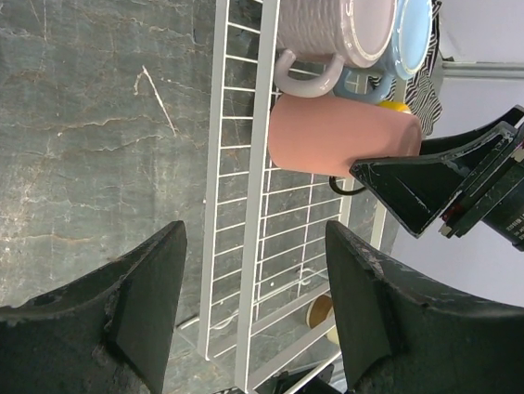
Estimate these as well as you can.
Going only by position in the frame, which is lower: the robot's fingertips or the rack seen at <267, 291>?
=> The rack seen at <267, 291>.
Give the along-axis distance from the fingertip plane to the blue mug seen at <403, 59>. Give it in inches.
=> About 9.8 in.
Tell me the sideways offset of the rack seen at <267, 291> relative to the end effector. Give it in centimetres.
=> 1.4 cm right.
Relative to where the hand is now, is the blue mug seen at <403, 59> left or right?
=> Right.
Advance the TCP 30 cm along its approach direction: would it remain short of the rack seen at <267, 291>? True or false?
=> False.
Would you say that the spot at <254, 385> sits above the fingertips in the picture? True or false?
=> False.
